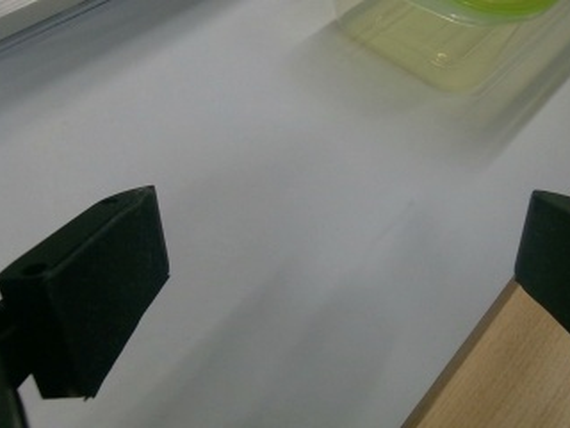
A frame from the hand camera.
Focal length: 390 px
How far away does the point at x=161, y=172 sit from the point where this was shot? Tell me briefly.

Approximately 16.7 cm.

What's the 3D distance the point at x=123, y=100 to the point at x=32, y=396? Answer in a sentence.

It comes to 13.2 cm.

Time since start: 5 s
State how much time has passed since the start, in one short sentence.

5 seconds have passed since the start.

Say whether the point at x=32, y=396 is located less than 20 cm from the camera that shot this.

Yes.

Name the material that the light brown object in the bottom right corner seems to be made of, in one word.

Wood

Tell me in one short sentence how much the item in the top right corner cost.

I can't tell its price from the photo.

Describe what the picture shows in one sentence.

Two black gripper fingers are held over a pale surface, with a clear, green-topped container at the top right and a piece of light wood at the bottom right.

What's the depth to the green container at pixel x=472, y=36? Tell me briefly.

About 20.0 cm.

